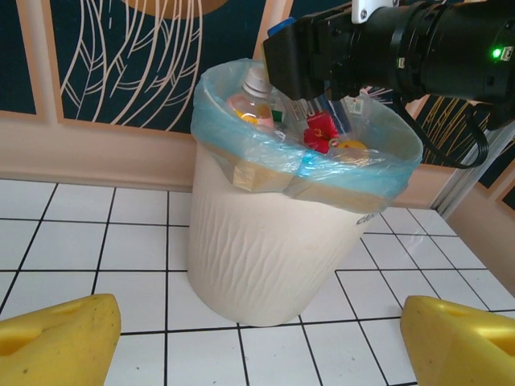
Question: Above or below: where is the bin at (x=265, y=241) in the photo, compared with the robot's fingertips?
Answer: above

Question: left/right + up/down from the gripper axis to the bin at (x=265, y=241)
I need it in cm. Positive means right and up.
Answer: [1, -12]

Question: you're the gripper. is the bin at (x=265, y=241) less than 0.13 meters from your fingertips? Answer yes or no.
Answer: no

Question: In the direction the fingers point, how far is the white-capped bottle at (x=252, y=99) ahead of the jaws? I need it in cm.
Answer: 27

